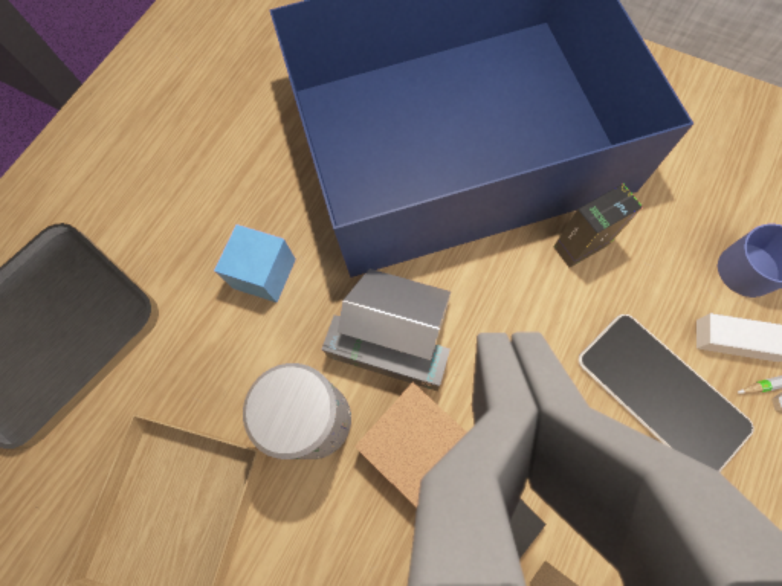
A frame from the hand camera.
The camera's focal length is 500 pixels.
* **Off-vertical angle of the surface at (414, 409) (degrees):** 90°
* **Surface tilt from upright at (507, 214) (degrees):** 0°
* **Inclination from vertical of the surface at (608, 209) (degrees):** 90°
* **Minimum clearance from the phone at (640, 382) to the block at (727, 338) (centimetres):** 2 cm
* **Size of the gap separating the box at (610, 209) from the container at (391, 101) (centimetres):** 2 cm
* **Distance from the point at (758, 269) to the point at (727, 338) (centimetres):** 10 cm
